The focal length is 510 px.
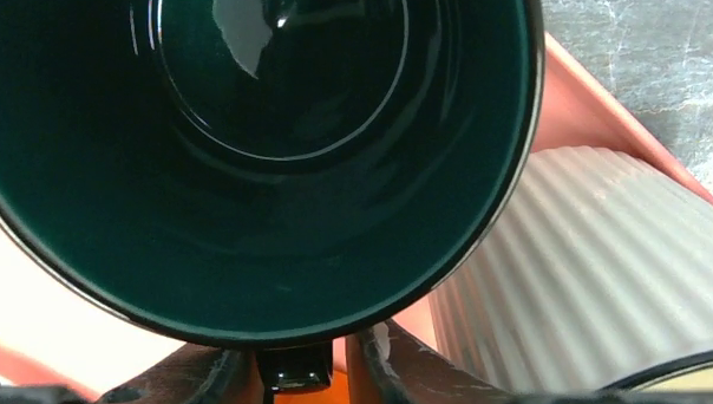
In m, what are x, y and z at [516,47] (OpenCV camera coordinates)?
(0.029, -0.028, 0.097)

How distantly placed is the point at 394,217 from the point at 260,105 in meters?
0.06

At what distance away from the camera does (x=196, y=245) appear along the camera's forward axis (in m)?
0.11

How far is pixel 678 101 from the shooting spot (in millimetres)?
166

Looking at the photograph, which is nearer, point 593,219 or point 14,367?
point 593,219

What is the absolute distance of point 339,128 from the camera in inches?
5.70

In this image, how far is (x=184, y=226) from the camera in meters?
0.11

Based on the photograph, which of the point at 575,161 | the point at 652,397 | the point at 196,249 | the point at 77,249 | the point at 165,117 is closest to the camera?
the point at 652,397

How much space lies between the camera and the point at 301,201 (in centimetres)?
13.0

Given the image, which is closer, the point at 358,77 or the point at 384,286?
the point at 384,286

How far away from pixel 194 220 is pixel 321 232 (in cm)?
2.9

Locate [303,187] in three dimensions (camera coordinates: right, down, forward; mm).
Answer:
(-14, -4, 135)

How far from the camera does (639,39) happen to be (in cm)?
15.8

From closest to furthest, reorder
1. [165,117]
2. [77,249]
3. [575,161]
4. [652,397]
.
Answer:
[652,397]
[77,249]
[165,117]
[575,161]

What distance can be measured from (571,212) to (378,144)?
0.165 ft

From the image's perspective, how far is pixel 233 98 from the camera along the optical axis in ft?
0.47

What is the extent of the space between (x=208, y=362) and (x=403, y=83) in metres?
0.09

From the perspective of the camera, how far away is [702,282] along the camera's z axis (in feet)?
0.31

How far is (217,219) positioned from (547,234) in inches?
3.09

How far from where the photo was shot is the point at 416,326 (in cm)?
19.0

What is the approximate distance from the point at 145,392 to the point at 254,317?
0.082 ft

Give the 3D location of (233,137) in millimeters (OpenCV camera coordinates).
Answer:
(-35, -18, 143)

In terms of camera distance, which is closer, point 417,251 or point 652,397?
point 652,397
